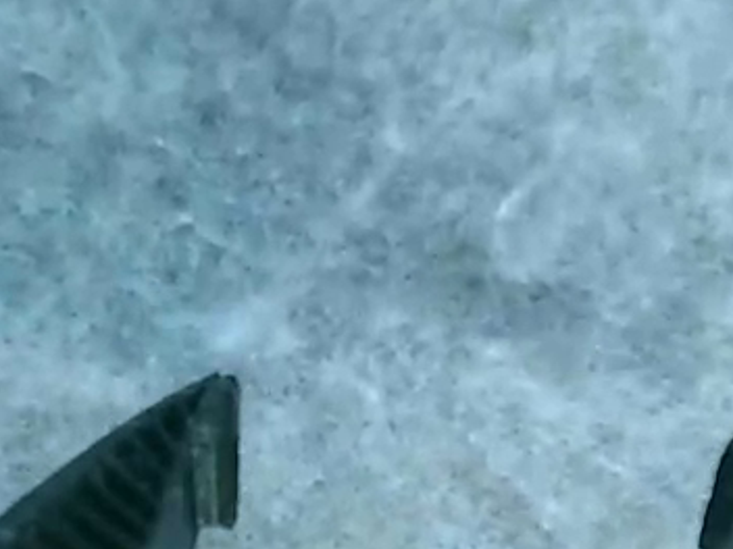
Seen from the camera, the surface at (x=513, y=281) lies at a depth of 0.12 meters.
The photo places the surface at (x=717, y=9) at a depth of 0.11 meters.
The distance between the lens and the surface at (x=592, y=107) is 0.11 meters.
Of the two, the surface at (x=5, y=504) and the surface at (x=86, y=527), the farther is the surface at (x=5, y=504).
